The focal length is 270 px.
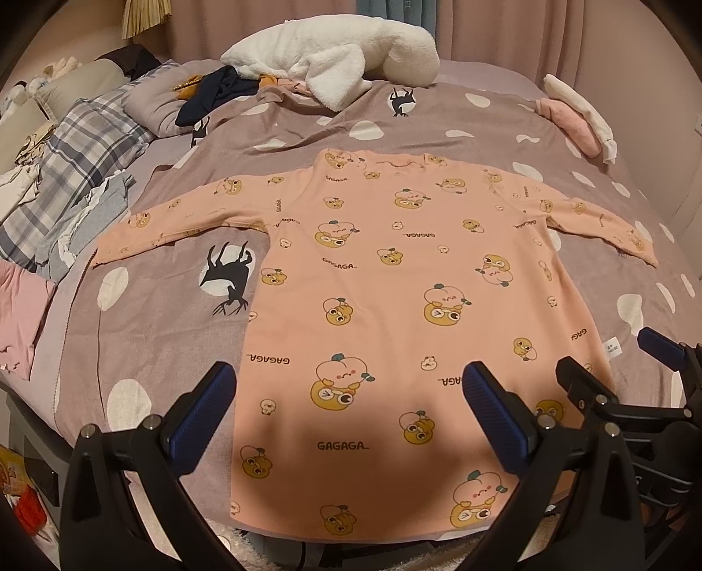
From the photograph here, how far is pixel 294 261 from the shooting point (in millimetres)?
255

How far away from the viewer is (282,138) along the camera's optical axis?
0.461m

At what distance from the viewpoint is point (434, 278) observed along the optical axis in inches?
9.68

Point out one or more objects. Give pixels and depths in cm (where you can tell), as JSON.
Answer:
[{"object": "pink cloth", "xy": [21, 316]}, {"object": "mauve spotted cover", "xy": [166, 333], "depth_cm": 22.1}, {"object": "white fluffy blanket", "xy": [338, 65], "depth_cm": 46.0}]

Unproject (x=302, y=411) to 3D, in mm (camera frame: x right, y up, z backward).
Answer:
(-35, -92, -180)

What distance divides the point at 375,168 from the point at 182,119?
0.588 m

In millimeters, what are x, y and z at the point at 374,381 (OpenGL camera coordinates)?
(17, -71, -192)

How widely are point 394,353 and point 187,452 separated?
0.166 meters

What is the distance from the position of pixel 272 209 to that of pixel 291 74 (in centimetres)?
45.2

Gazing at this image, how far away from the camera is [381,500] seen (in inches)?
5.48

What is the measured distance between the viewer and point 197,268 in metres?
0.271

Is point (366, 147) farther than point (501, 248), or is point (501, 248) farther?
point (366, 147)

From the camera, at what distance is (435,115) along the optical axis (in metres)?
0.505

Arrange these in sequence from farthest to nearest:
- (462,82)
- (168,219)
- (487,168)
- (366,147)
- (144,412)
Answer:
(462,82)
(366,147)
(487,168)
(168,219)
(144,412)

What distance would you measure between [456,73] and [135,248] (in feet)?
3.421

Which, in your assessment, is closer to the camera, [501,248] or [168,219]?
[501,248]

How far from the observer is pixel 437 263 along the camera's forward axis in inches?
10.16

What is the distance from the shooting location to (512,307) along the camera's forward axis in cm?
22.3
